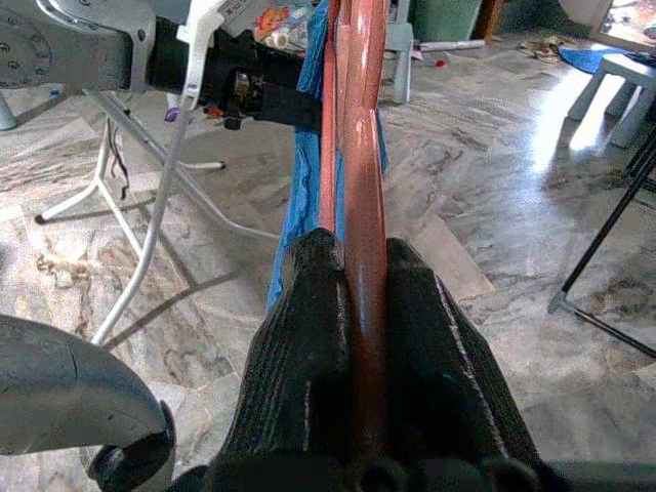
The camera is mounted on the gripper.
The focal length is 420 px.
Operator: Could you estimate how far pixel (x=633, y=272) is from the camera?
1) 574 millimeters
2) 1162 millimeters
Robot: 2
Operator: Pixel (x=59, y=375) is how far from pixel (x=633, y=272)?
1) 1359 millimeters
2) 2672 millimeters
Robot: 1
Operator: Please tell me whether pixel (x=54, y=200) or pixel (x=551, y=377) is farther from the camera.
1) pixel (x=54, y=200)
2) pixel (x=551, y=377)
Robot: 1
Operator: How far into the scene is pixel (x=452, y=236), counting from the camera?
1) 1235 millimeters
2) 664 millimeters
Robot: 1
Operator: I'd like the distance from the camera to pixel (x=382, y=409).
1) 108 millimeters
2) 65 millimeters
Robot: 2
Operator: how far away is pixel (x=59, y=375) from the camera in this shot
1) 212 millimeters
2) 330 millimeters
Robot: 2
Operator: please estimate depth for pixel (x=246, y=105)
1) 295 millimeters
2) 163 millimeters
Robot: 1
